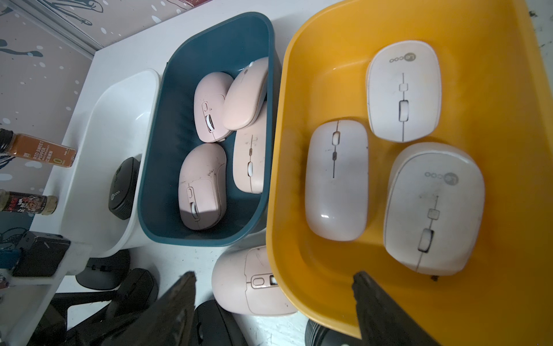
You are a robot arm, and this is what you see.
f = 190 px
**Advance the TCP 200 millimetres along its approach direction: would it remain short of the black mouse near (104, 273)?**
Nope.

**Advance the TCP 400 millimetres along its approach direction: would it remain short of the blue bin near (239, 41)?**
Nope.

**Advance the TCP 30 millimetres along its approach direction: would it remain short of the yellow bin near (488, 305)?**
Nope.

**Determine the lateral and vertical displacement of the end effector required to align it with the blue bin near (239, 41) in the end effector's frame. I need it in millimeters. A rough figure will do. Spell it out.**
Forty-nine millimetres to the left / one hundred sixteen millimetres up.

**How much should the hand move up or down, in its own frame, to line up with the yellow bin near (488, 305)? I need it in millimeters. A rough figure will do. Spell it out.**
Thirty-eight millimetres down.

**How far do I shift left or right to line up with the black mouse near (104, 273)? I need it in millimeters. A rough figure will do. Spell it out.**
Two hundred forty-five millimetres to the left.

